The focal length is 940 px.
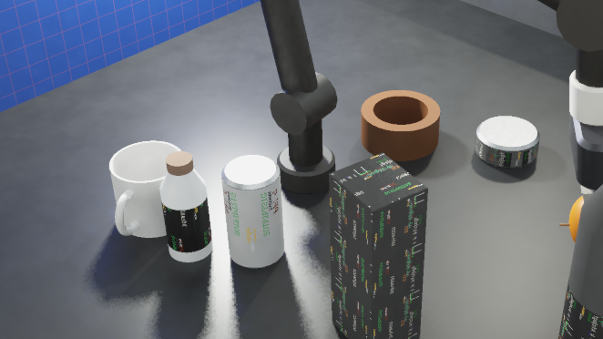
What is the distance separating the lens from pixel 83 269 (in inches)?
43.72

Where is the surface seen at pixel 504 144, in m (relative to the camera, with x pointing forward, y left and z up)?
(1.232, -0.269, 0.033)

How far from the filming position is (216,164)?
50.34 inches

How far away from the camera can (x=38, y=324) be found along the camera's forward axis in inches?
40.82

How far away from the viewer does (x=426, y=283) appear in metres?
1.067

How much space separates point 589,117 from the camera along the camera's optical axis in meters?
0.877

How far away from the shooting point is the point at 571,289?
0.822 m

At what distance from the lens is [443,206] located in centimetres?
118.5

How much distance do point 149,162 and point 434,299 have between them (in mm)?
403

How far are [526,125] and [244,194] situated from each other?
44.7 cm

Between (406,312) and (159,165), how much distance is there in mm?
402

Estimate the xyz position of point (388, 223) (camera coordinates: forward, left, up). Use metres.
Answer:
(0.877, -0.082, -0.051)

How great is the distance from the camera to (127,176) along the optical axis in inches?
46.71

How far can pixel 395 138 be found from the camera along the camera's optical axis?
4.100ft

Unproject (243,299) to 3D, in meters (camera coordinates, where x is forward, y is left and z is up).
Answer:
(1.058, 0.065, -0.146)
